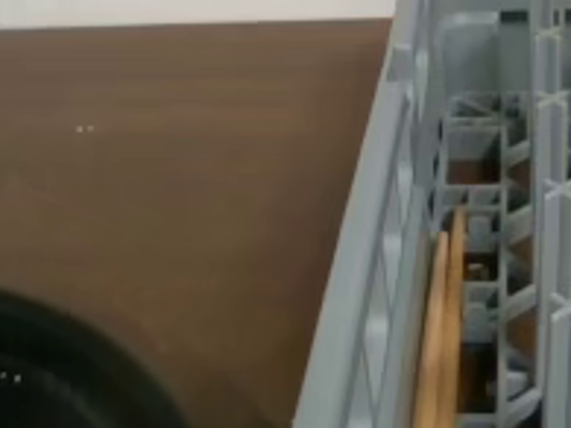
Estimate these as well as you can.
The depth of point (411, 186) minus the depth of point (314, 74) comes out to -244 mm.
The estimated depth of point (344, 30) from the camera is 614 mm.
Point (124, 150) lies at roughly 520 mm from the camera.
